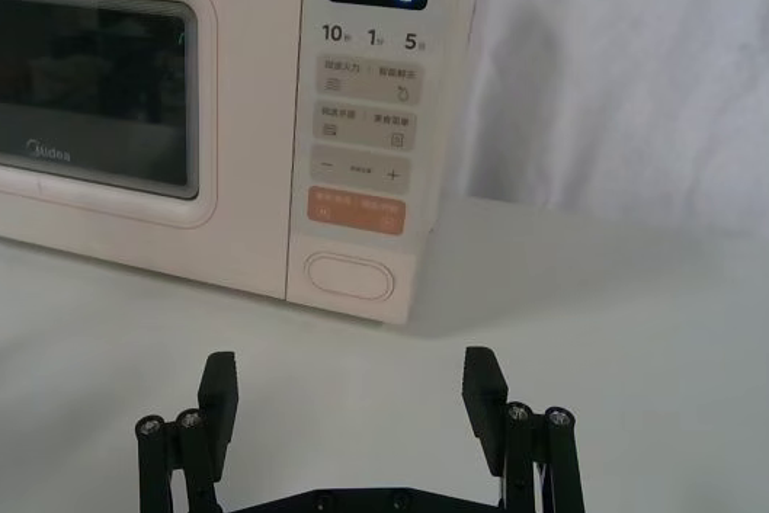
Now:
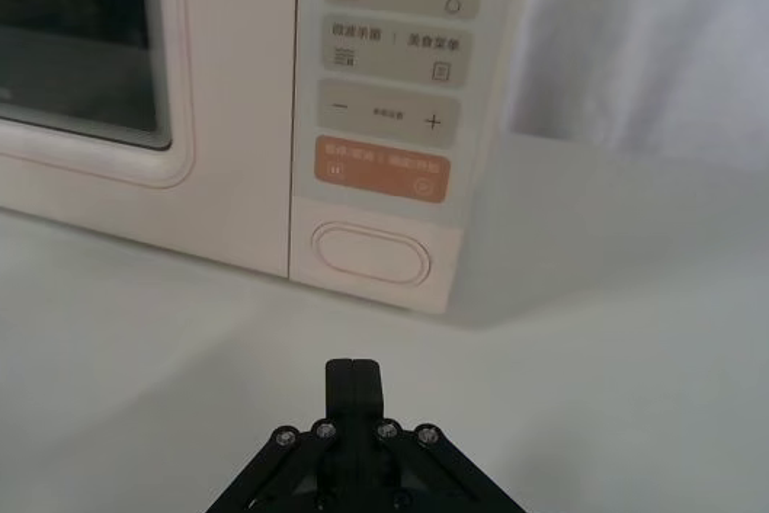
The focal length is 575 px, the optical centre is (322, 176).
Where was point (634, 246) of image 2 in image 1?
[559, 281]
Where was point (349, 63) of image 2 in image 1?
[333, 134]
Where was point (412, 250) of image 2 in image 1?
[380, 273]
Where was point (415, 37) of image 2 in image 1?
[378, 116]
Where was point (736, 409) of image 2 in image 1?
[624, 392]
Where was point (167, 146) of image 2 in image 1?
[195, 196]
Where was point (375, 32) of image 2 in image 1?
[351, 113]
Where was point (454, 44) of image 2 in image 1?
[405, 121]
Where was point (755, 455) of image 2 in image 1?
[634, 421]
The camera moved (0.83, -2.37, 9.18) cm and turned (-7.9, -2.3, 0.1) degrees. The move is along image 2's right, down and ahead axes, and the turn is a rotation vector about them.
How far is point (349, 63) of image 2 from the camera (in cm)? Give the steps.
Match in image 1: (333, 134)
Lens distortion: small
Corrected for the turn = (333, 134) rotated by (7.9, 2.3, -0.1) degrees = (356, 53)
Disparity in y = 53 - 63 = -10 px
Pixels from centre = 53 - 176 = -123 px
Depth = (focal length · move down - pixels from centre · move ahead) / disparity = (575 · (-2.37) - (-123) · 9.18) / (-10) = (-1362.75 - (-1129.14)) / (-10) = -233.61 / (-10) = 23.4 cm
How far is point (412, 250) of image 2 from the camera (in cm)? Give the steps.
Match in image 1: (380, 273)
Lens distortion: small
Corrected for the turn = (380, 273) rotated by (7.9, 2.3, -0.1) degrees = (403, 193)
Disparity in y = 193 - 250 = -57 px
Pixels from centre = 193 - 176 = 17 px
Depth = (focal length · move down - pixels from centre · move ahead) / disparity = (575 · (-2.37) - 17 · 9.18) / (-57) = (-1362.75 - 156.06) / (-57) = -1518.81 / (-57) = 26.6 cm
